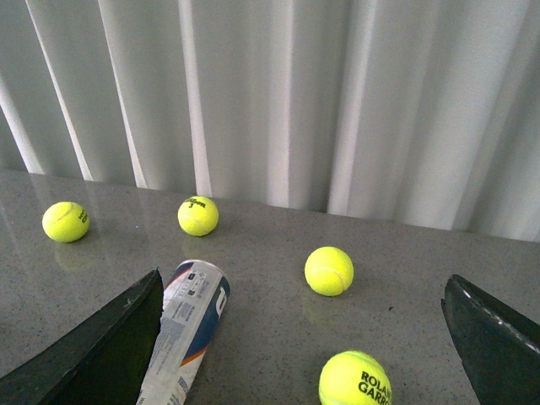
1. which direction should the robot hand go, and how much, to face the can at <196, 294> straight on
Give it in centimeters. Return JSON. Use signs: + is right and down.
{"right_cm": -9.3, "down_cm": 20.8}
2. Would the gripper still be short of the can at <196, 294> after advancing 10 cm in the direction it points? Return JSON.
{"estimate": true}
